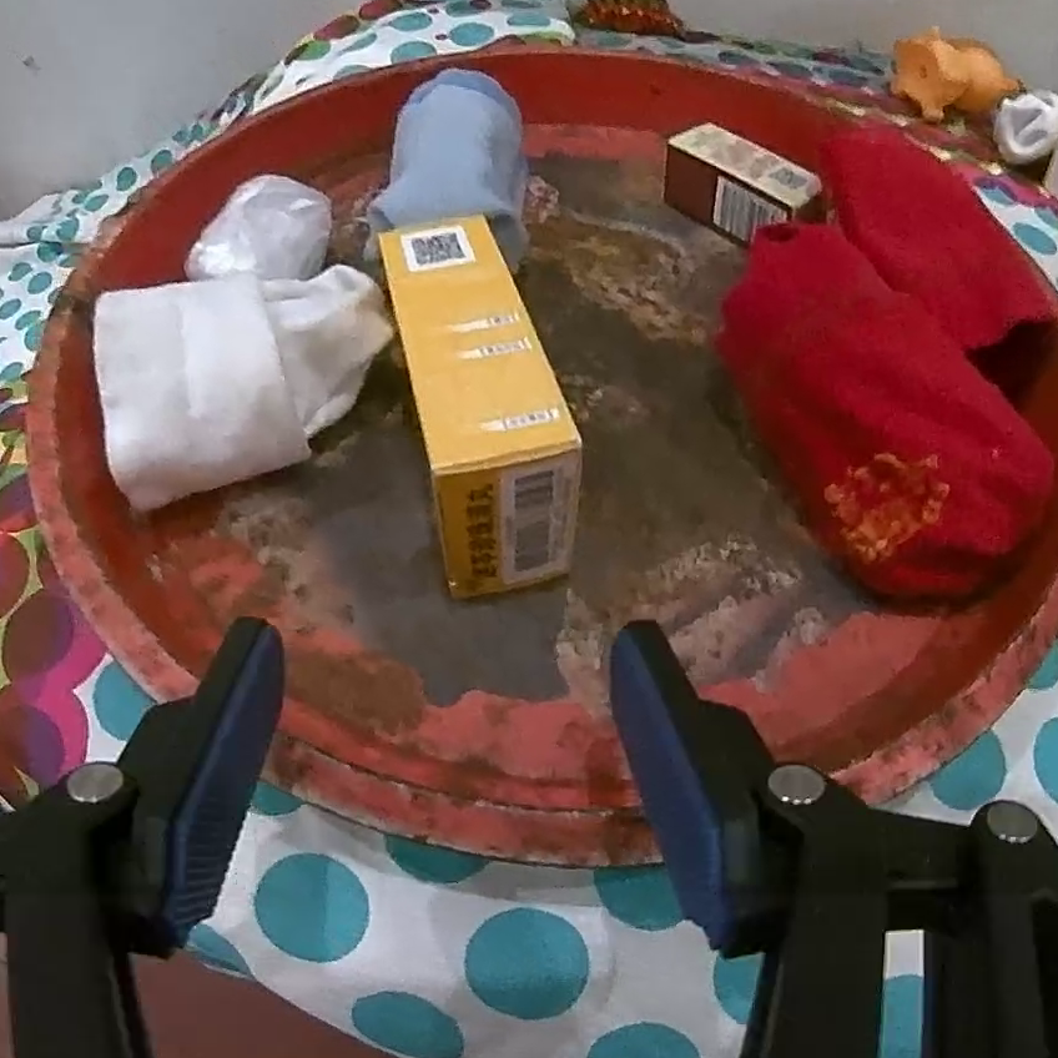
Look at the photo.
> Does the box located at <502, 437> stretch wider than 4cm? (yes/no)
no
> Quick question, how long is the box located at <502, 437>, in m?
0.098m
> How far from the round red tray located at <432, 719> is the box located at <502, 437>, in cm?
6.7cm
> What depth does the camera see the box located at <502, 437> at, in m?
0.152m
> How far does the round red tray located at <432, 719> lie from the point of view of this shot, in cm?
16.5cm
